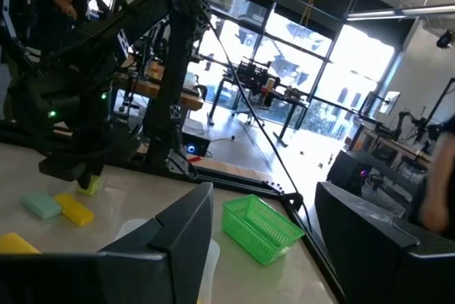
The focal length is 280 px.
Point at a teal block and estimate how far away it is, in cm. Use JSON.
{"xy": [36, 201], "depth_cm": 44.5}
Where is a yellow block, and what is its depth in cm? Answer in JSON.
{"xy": [75, 211], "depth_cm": 45.2}
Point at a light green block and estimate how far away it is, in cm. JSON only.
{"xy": [92, 190], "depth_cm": 51.8}
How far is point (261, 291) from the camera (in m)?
0.455
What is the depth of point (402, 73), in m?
4.314
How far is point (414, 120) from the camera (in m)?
3.499
